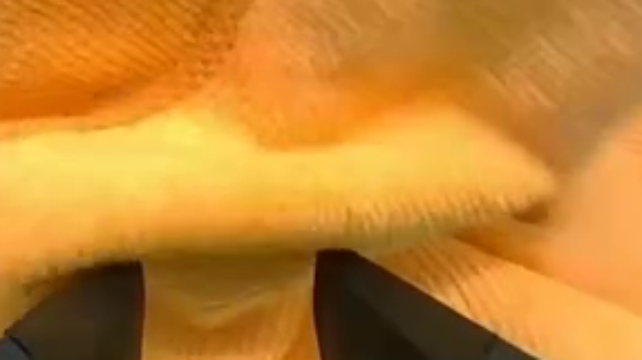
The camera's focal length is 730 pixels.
Query: What depth would a depth sensor at the camera report for the orange towel at (220, 204)? Tell me briefly.
Result: I'd estimate 9cm.
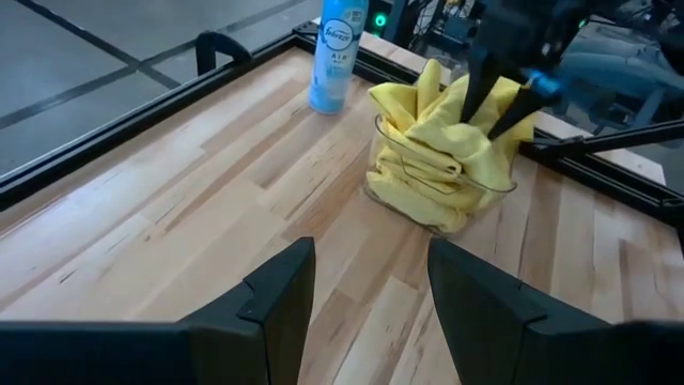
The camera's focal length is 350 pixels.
Query: What depth would a depth sensor at the camera report for the yellow bin at (444, 160)? Tell me briefly.
Result: I'd estimate 37cm.
